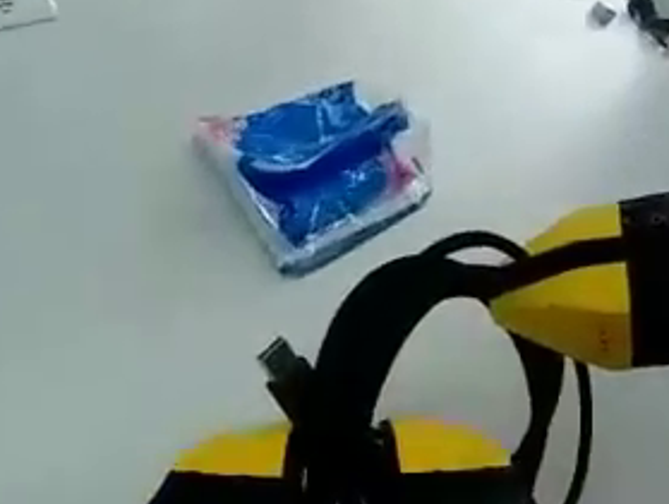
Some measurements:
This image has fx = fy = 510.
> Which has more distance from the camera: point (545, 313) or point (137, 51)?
point (137, 51)
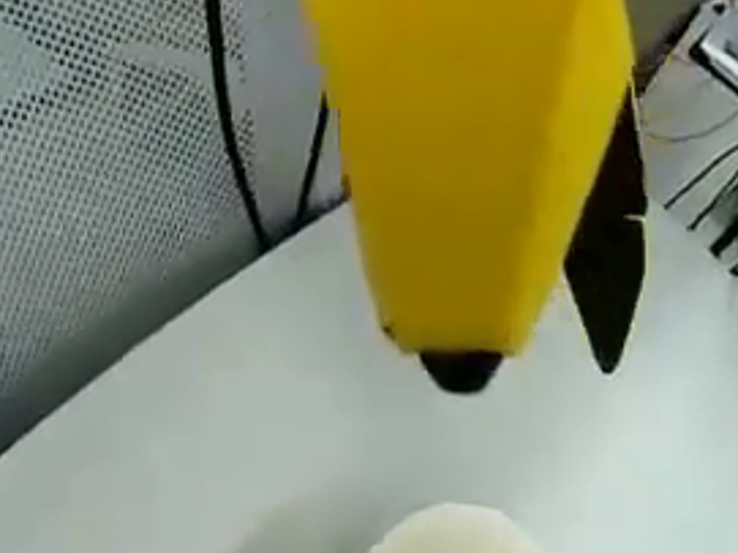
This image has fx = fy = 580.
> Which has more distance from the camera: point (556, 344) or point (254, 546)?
point (556, 344)
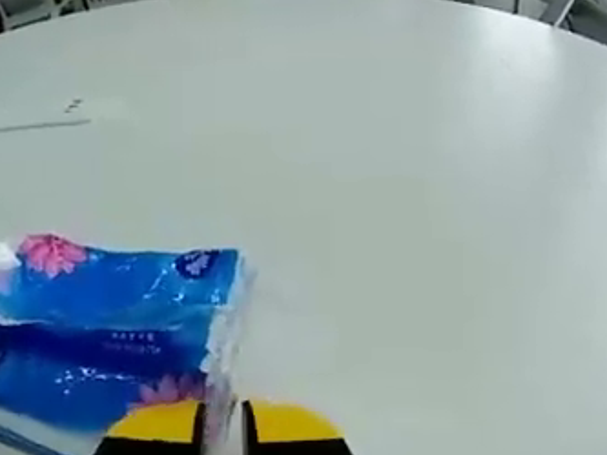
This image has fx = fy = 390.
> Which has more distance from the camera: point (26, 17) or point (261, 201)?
point (26, 17)
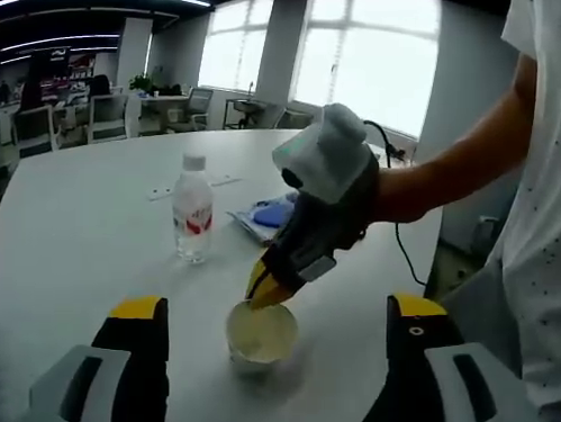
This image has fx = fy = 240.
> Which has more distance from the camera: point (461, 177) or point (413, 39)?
point (413, 39)
